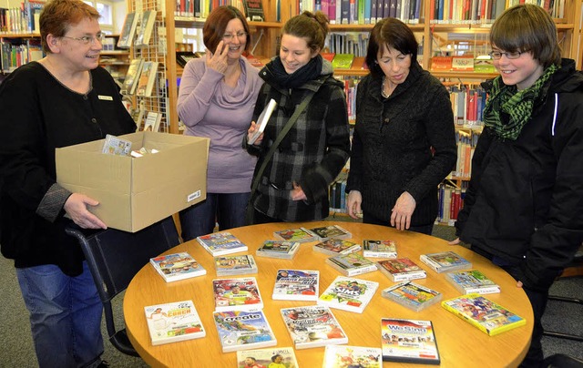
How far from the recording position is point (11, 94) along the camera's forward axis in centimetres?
164

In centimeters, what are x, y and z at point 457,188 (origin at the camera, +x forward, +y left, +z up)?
(426, -143, -4)

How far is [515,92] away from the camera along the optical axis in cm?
167

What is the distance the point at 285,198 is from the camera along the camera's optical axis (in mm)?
2094

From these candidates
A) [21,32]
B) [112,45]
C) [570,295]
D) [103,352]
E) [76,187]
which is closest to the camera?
[76,187]

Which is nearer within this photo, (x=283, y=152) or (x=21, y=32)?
(x=283, y=152)

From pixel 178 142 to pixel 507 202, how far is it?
1.22 meters

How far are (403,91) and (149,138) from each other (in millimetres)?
1042

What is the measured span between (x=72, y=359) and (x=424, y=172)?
1571 mm

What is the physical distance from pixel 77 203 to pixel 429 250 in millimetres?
1224

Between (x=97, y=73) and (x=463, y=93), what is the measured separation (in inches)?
117

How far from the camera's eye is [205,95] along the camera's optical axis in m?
2.25

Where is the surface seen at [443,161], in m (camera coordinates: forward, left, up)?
(1.96, -0.60, 0.09)

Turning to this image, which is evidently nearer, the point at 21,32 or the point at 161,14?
the point at 161,14

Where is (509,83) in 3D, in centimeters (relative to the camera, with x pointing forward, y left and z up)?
(162, -71, 33)

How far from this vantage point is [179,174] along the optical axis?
1694mm

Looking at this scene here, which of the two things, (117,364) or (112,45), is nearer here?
(117,364)

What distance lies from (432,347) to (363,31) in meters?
3.51

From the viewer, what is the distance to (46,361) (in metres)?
1.86

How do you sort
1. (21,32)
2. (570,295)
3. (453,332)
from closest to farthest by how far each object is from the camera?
1. (453,332)
2. (570,295)
3. (21,32)

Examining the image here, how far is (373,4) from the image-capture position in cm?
402

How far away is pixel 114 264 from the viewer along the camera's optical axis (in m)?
1.72

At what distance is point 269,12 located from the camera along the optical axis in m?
4.18
